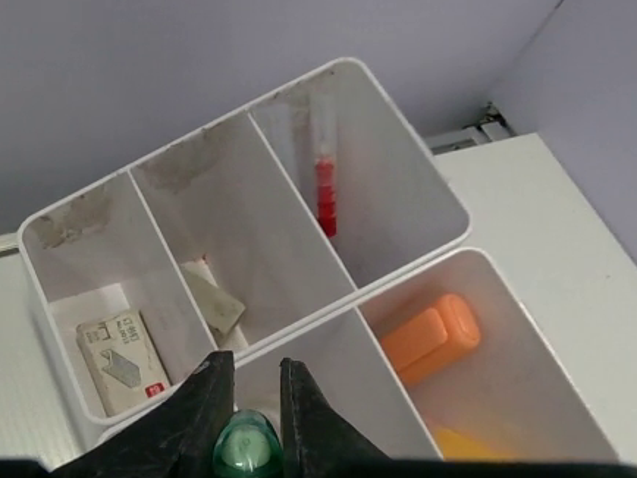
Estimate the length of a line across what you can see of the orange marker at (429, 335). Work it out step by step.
Physical span ≈ 2.3 cm
Opposite edges: (417, 315), (448, 364)
Span in pixels = √((448 - 417)² + (364 - 315)²) = 58 px
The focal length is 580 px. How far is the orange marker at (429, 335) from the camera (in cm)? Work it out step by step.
Depth = focal length × physical span / span in pixels = 580 × 2.3 / 58 = 23.0 cm
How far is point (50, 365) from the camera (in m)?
0.28
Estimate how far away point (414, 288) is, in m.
0.22
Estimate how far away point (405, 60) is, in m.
0.40
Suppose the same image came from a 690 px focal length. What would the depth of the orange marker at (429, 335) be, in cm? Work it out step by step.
Depth = focal length × physical span / span in pixels = 690 × 2.3 / 58 = 27.4 cm
